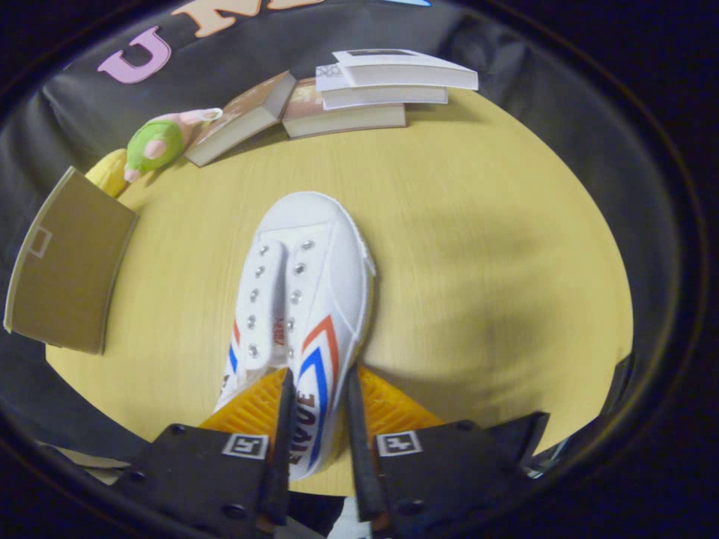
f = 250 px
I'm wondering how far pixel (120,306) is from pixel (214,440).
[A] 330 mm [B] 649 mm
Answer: [A] 330 mm
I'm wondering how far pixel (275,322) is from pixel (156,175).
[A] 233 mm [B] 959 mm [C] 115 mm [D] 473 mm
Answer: [D] 473 mm
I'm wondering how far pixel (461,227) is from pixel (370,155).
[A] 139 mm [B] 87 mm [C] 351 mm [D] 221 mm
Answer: [A] 139 mm
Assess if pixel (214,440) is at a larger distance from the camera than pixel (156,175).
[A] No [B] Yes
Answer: [A] No
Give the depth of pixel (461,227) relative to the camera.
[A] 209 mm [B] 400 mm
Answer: [A] 209 mm
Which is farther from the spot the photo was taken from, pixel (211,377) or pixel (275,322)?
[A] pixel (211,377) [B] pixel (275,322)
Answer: [A] pixel (211,377)
